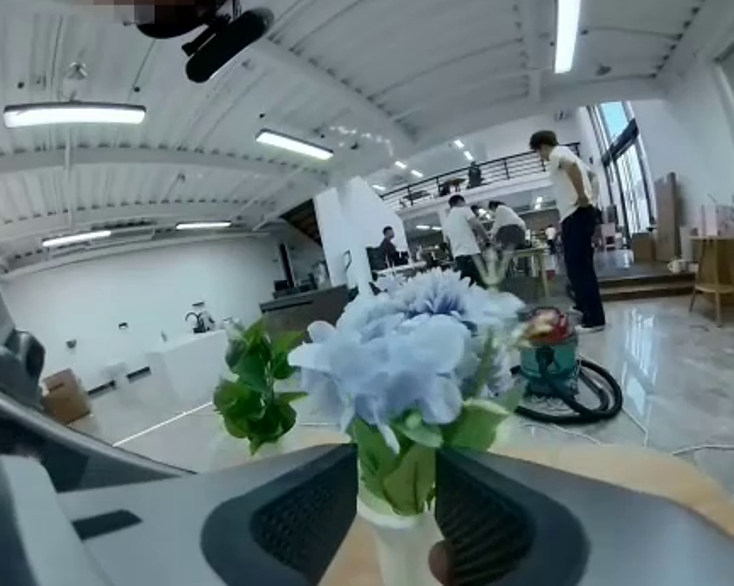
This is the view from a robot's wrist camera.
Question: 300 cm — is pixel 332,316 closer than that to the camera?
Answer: Yep

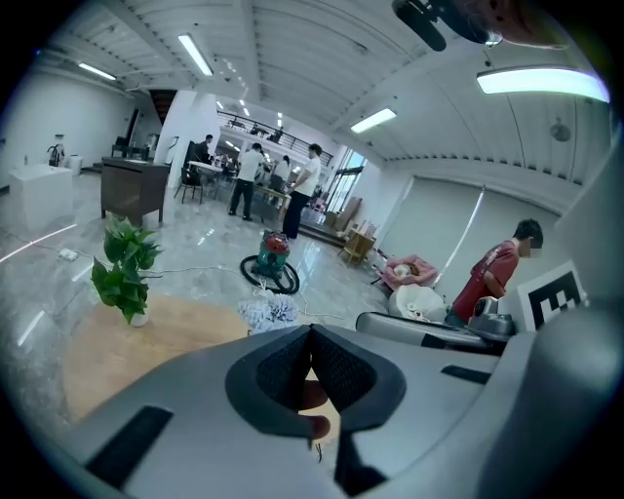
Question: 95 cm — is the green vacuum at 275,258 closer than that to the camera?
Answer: Nope

